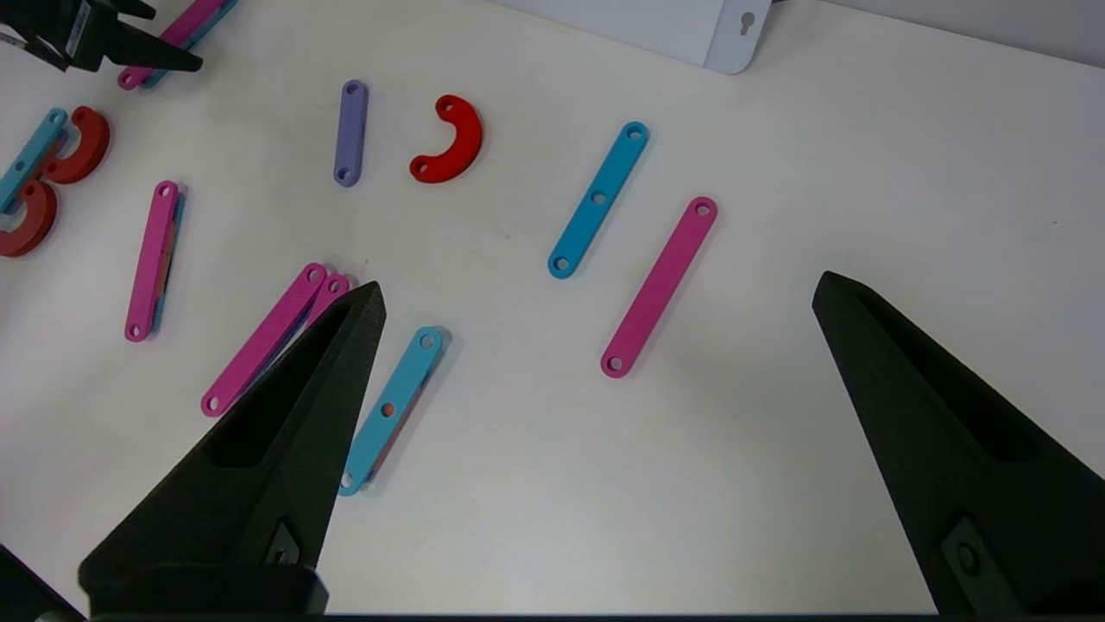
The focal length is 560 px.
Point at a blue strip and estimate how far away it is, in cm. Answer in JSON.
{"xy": [412, 372], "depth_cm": 36.3}
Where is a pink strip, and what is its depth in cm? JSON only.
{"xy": [677, 256], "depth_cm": 35.2}
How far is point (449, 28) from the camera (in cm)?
43.8
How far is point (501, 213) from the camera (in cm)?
39.1
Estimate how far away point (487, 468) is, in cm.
35.0
